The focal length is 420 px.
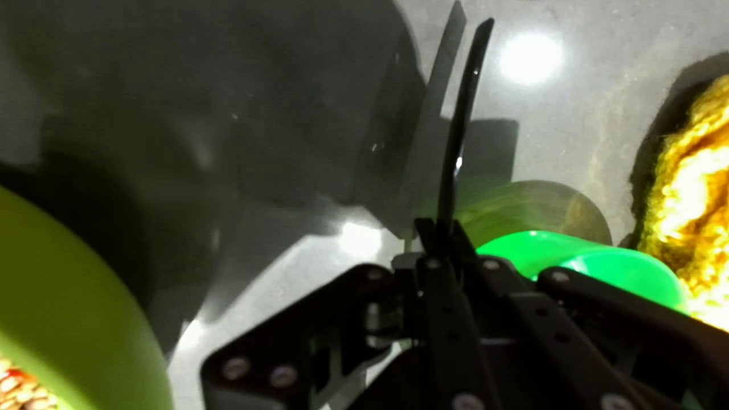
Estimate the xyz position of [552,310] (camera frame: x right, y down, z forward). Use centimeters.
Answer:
(4.4, 2.5, 9.9)

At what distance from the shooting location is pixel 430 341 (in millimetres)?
87

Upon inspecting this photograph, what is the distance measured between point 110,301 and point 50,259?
0.066ft

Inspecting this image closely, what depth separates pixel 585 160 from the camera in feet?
0.652

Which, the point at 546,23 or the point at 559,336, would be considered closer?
the point at 559,336

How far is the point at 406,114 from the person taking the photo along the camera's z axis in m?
0.170

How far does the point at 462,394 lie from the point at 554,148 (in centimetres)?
15.2

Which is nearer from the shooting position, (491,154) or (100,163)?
(100,163)

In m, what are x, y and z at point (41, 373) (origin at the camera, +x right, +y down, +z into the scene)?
(-0.061, 0.031, 0.078)

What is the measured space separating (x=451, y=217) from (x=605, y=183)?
92 mm

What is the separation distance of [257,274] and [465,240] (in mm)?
89

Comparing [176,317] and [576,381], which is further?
[176,317]

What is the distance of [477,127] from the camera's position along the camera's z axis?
0.588 ft

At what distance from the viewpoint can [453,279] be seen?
119 mm

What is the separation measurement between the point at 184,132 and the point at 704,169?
217 mm

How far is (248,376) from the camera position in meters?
0.082

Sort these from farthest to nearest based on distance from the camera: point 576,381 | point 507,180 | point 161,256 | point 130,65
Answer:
point 507,180 > point 161,256 > point 130,65 > point 576,381

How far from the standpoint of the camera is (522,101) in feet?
0.590

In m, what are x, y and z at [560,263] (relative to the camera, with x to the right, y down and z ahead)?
(0.079, 0.023, 0.168)

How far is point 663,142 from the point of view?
0.199 metres

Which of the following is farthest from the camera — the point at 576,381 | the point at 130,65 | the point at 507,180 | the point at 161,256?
the point at 507,180

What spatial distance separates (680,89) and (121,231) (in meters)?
0.254

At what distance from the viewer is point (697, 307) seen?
0.625ft
